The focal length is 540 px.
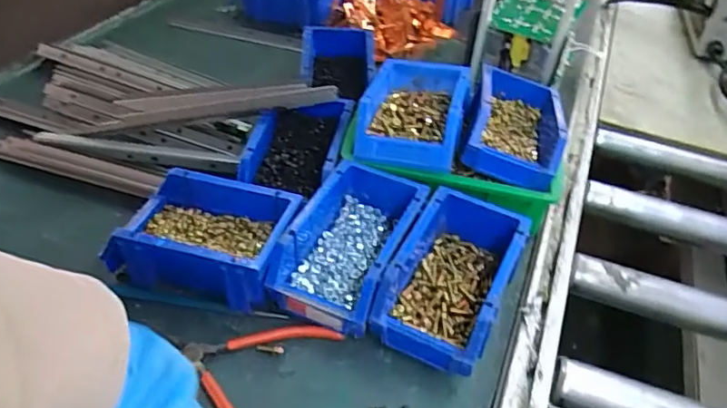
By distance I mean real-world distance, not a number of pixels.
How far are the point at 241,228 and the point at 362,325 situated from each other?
165mm

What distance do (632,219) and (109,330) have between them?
2.148ft

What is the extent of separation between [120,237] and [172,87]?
0.319 metres

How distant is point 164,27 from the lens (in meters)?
0.947

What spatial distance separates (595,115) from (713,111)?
0.209 m

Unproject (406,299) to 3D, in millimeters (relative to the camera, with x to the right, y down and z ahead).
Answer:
(41, 89, 505)

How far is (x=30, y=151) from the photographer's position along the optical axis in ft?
2.134

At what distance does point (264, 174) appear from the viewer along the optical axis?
599 millimetres

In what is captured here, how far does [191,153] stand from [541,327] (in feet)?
1.429

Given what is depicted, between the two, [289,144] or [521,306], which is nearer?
[521,306]

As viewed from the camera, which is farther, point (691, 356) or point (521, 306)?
point (691, 356)

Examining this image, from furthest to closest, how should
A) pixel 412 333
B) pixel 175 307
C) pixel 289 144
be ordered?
pixel 289 144 → pixel 175 307 → pixel 412 333

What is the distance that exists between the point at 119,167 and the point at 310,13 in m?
0.457

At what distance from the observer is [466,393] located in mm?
465

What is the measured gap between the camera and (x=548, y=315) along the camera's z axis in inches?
21.63

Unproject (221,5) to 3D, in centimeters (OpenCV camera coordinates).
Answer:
(-25.7, -36.4, 100.0)

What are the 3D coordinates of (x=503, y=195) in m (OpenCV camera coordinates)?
(0.149, -0.009, 0.558)

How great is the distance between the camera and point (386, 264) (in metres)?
0.475

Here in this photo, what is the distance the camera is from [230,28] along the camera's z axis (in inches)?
36.48

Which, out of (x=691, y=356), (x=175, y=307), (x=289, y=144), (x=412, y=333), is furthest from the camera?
(x=691, y=356)

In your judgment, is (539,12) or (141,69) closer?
(539,12)

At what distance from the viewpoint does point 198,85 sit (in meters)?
0.749

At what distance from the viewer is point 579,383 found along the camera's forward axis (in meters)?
0.520
